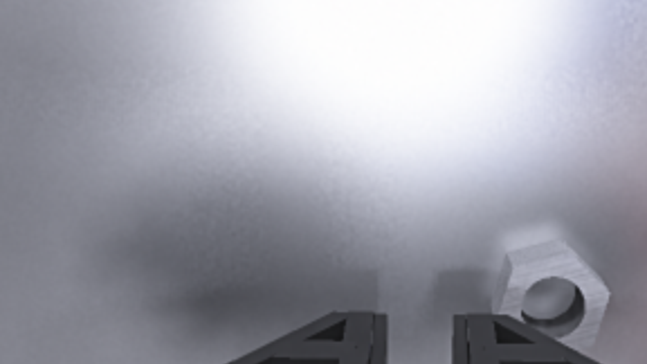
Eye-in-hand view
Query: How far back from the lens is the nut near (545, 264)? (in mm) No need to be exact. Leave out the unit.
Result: 133
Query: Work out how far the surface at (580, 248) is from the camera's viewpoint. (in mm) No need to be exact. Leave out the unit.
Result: 139
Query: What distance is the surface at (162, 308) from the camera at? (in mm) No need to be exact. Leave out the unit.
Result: 144
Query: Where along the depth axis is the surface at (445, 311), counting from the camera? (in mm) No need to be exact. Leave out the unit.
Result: 142
